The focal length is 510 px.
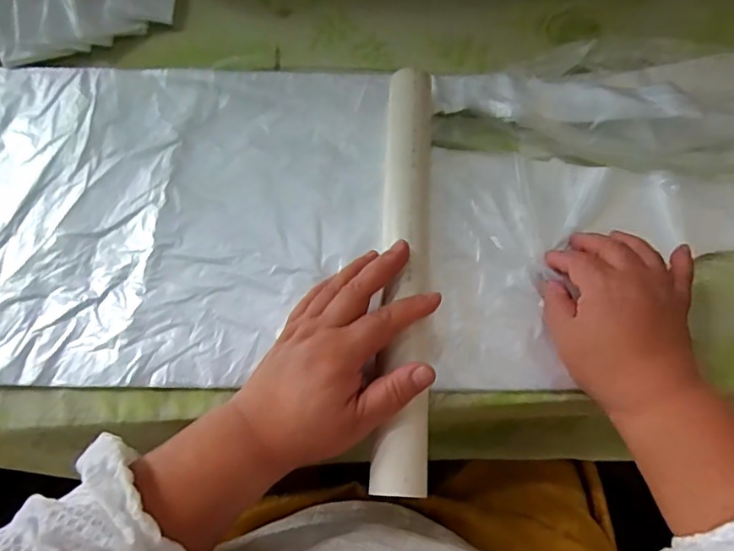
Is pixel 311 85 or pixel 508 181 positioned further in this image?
pixel 311 85

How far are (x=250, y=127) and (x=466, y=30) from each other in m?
0.256

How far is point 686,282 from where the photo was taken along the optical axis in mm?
385

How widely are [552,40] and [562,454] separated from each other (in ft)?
1.378

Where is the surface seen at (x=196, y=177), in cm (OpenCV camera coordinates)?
(-15.6, -8.9, 47.1)

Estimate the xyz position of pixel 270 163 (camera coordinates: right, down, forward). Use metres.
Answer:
(-0.090, -0.105, 0.481)

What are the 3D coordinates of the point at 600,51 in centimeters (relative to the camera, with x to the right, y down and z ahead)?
(23.0, -22.0, 50.6)

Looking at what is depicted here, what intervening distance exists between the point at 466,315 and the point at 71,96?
434mm

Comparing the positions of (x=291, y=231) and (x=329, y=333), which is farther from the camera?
(x=291, y=231)

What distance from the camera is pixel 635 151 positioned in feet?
1.531

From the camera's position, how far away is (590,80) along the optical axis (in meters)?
0.506

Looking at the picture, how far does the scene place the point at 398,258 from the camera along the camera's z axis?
382 mm

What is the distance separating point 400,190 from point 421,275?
8.1cm

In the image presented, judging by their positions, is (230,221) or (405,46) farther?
(405,46)

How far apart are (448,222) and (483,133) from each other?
0.345 ft

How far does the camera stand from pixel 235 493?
0.317 metres

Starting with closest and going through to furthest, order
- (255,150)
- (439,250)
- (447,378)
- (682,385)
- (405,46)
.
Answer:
1. (682,385)
2. (447,378)
3. (439,250)
4. (255,150)
5. (405,46)

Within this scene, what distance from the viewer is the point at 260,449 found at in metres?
0.320

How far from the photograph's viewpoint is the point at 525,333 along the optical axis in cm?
40.9

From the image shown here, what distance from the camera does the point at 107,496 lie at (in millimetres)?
288

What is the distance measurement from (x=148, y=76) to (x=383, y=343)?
14.47 inches

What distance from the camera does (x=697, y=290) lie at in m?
0.421

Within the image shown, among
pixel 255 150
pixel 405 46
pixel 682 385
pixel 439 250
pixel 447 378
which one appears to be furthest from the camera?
pixel 405 46
